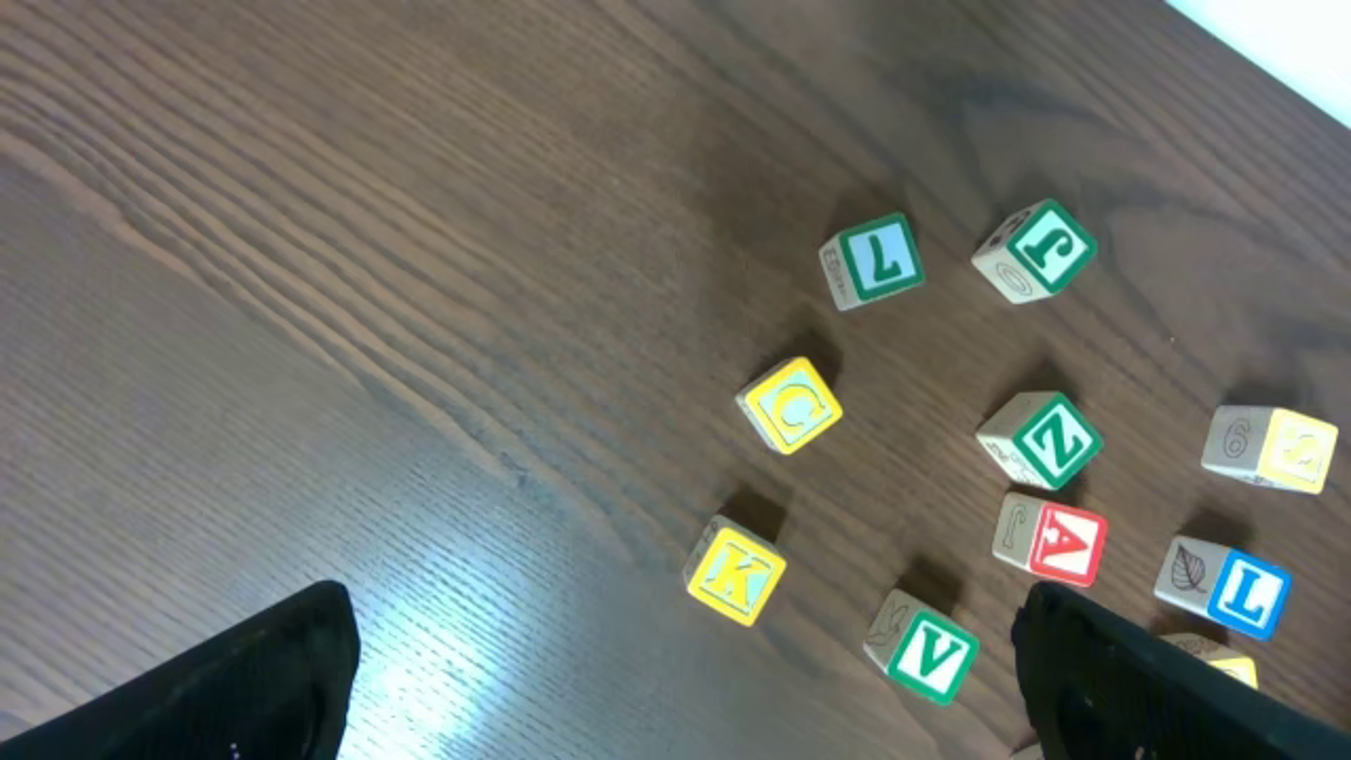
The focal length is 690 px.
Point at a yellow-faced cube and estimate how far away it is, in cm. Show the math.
Pixel: (790, 404)
Edges: (756, 429), (822, 383)
Apparent size = √((822 - 756)² + (429 - 383)²) = 80 px
True size ≈ 3.2 cm
Distance = focal length · true size / apparent size = 690 · 3.2 / 80 = 27.6 cm
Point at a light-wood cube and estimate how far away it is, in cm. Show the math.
Pixel: (1039, 435)
Edges: (1006, 406), (1073, 474)
Apparent size = √((1073 - 1006)² + (474 - 406)²) = 95 px
True size ≈ 3.8 cm
Distance = focal length · true size / apparent size = 690 · 3.8 / 95 = 27.6 cm
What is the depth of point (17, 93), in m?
0.289
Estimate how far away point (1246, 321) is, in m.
0.321
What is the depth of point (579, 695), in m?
0.295
